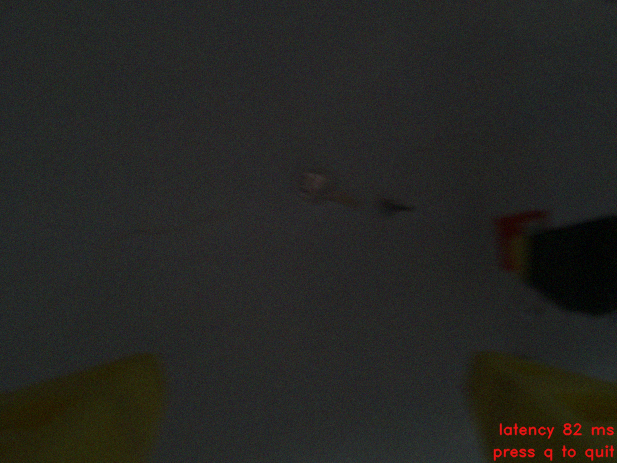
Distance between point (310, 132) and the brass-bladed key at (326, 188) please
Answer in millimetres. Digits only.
45
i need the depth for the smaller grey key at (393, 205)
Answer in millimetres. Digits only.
318
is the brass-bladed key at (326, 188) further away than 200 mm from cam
yes
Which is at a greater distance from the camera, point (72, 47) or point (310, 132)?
point (310, 132)
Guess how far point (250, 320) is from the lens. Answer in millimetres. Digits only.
255
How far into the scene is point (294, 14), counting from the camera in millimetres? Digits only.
298
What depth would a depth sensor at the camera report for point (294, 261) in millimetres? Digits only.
274
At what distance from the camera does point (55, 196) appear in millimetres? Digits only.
213
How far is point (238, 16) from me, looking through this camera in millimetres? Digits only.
277
